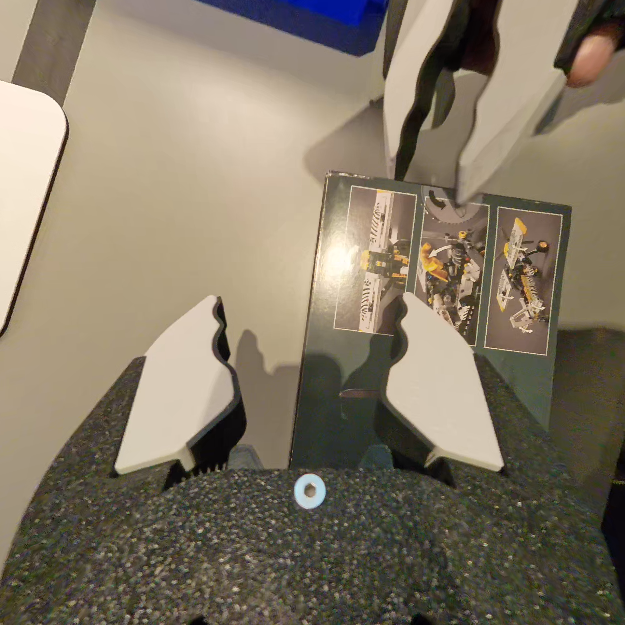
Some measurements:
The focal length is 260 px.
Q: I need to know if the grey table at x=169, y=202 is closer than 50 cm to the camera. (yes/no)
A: Yes.
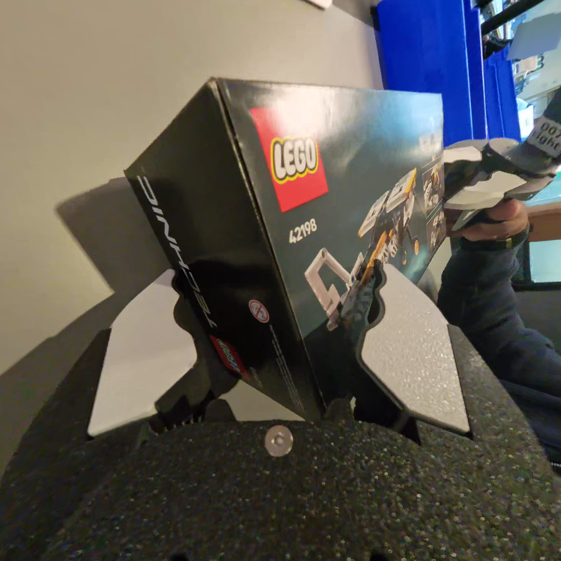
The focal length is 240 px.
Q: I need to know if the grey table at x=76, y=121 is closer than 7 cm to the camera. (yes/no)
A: No.
